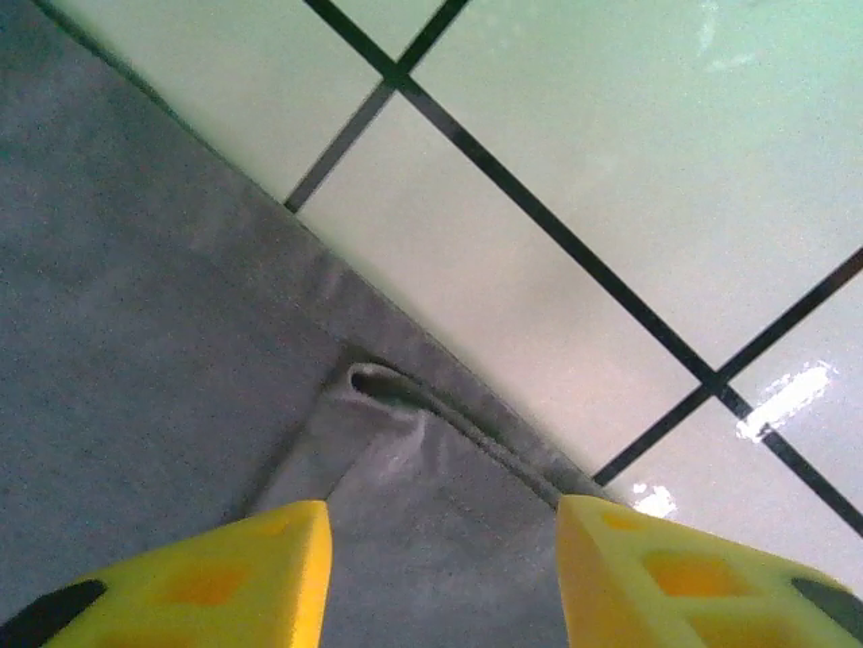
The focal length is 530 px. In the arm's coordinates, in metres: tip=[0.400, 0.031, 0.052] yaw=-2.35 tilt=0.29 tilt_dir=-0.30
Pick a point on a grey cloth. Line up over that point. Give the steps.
Grey cloth: at (178, 323)
Going straight down, the gripper lands at: (463, 434)
Offset right in the picture ≈ -0.071 m
Offset up in the picture ≈ 0.028 m
Picture right, in the arm's axes = (cos(yaw), sin(yaw)) = (cos(-2.35), sin(-2.35)) = (-0.703, -0.711)
Picture up, in the arm's axes = (-sin(yaw), cos(yaw)) = (0.711, -0.703)
Move = offset right × picture right + offset up × picture up = -0.071 × (-0.703, -0.711) + 0.028 × (0.711, -0.703) = (0.070, 0.031) m
New position = tip + move = (0.400, 0.031) + (0.070, 0.031) = (0.470, 0.062) m
Distance to move = √(0.070² + 0.031²) = 0.077 m
Lined up already (within 0.02 m)? 0.077 ≥ 0.02, so no
